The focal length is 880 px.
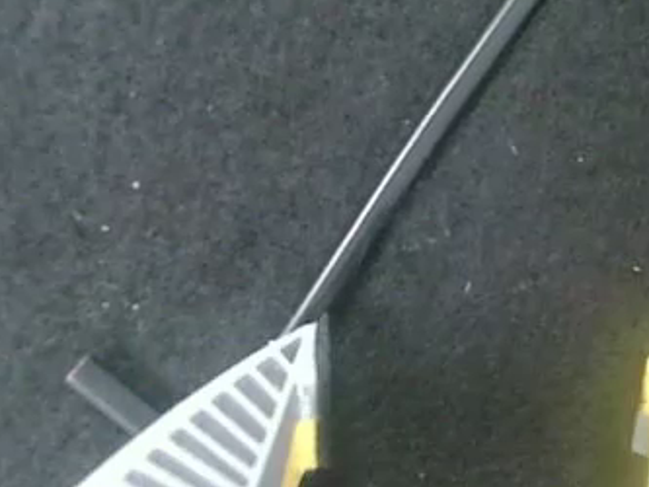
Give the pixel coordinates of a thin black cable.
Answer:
(460,88)

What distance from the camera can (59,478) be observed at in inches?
5.16

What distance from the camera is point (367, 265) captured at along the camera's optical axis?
13.7 centimetres

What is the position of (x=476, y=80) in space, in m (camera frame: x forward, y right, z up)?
(0.139, 0.024, 0.026)

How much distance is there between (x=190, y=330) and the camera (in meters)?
0.134

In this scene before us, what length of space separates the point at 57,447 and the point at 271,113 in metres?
0.057

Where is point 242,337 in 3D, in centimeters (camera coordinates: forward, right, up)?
(13.4, -1.2, -1.4)

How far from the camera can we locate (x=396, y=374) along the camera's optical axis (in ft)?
0.448

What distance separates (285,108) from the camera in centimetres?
13.6

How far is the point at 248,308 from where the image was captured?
13.5cm

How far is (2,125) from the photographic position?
13.2 centimetres

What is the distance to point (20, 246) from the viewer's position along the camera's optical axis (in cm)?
13.2

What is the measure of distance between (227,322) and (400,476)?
3.5 cm

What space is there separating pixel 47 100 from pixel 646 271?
0.315 feet

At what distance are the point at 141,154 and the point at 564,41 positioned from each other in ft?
0.227
